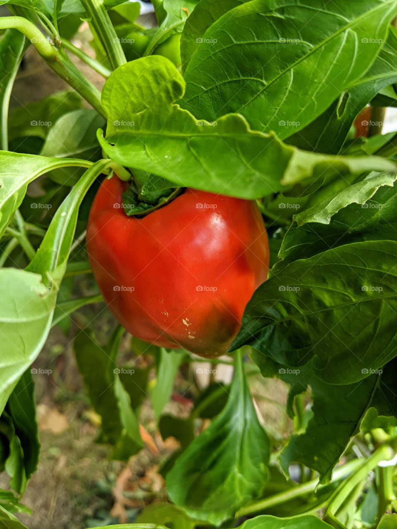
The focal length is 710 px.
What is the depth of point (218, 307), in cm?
30.9
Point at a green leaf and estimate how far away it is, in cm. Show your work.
Position in the image: (224, 461)
Edges: (198, 518), (240, 353)
Apparent size = sqrt((240 - 198)**2 + (518 - 353)**2) = 170 px
Physical size ~ 9.3 cm
Depth = focal length * physical size / apparent size = 710 * 9.3 / 170 = 38.8 cm
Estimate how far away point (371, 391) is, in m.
0.332
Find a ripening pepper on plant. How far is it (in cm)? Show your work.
Position in the image: (179, 265)
Edges: (87, 235), (253, 291)
Apparent size = sqrt((253 - 87)**2 + (291 - 235)**2) = 175 px
Physical size ~ 7.6 cm
Depth = focal length * physical size / apparent size = 710 * 7.6 / 175 = 30.8 cm
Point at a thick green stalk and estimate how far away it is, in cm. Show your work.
Position in the image: (296, 491)
Edges: (236, 516), (361, 463)
Apparent size = sqrt((361 - 236)**2 + (516 - 463)**2) = 136 px
Physical size ~ 7.6 cm
Depth = focal length * physical size / apparent size = 710 * 7.6 / 136 = 39.7 cm
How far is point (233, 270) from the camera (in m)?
0.307
